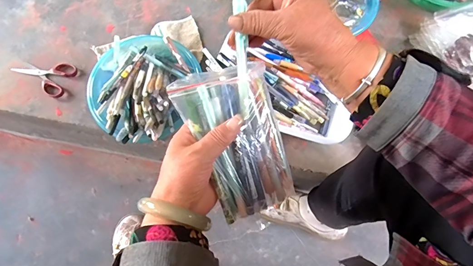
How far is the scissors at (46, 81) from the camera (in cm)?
72.0
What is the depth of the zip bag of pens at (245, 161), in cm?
33.9
